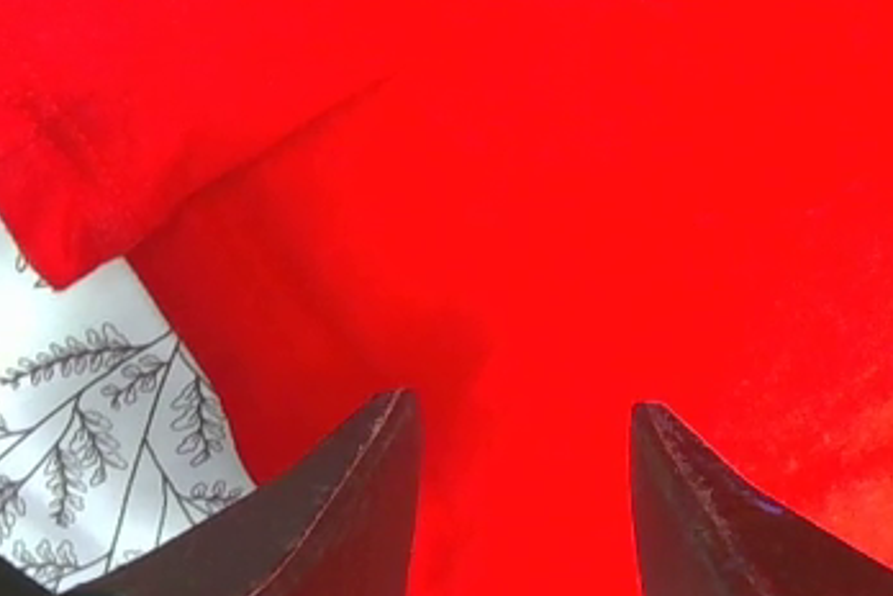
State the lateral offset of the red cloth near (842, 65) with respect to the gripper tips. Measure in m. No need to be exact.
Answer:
right by 0.06
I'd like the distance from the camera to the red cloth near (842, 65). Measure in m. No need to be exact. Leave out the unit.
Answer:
0.18
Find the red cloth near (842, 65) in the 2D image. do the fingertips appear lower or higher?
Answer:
lower
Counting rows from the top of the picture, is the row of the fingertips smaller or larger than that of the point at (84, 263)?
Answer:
larger
